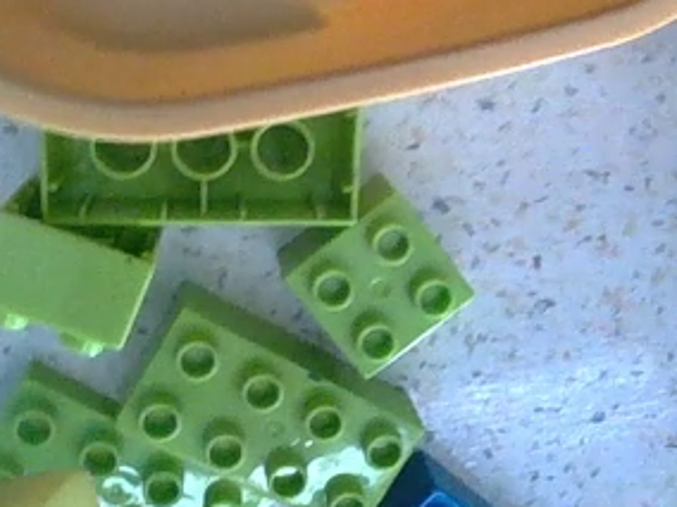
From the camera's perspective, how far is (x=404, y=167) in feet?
0.72

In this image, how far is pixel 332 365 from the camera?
22.1 centimetres

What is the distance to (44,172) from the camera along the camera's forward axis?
0.605 feet

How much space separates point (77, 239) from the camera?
0.18 m

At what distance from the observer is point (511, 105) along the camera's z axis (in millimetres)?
218

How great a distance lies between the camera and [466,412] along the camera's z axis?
240mm

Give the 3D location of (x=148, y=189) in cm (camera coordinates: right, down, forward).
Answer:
(-3.9, -1.4, 19.5)

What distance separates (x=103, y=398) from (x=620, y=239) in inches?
5.18

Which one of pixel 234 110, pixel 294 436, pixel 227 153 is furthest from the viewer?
pixel 294 436

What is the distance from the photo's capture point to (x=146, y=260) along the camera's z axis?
0.606 ft

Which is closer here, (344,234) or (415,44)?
(415,44)

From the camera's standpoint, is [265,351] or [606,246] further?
[606,246]

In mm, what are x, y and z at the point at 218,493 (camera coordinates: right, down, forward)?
(-28, 56, 222)

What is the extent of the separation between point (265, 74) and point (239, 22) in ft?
0.15

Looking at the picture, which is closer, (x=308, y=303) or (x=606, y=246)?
(x=308, y=303)

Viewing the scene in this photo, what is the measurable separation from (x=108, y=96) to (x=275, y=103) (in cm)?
2.6

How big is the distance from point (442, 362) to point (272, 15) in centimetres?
9.6

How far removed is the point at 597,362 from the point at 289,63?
0.13 m

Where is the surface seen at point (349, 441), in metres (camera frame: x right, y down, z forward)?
(0.003, 0.043, 0.216)

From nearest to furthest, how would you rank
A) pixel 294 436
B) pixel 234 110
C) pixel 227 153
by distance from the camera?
1. pixel 234 110
2. pixel 227 153
3. pixel 294 436

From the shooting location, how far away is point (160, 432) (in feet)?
0.68

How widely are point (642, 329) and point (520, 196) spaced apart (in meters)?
0.05

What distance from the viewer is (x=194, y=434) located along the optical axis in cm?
21.1
